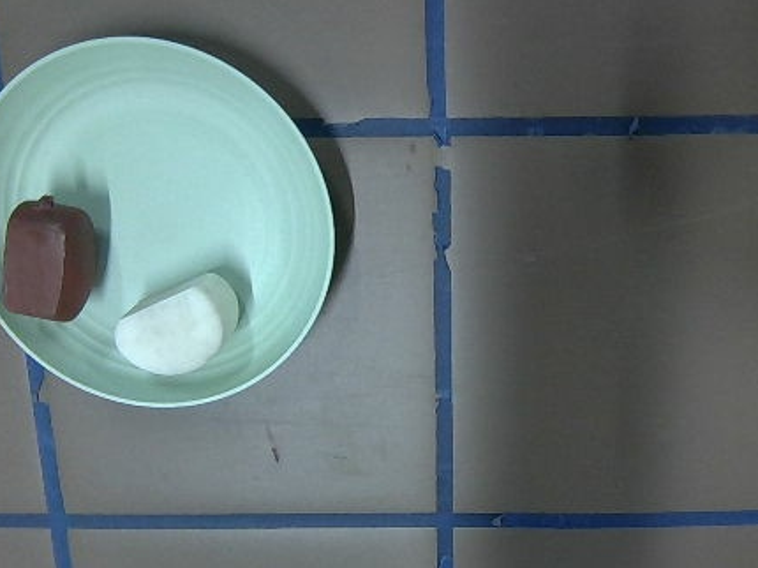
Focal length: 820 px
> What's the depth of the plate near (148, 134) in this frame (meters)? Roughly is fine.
0.44 meters.
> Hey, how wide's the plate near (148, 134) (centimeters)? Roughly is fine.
20 centimeters.
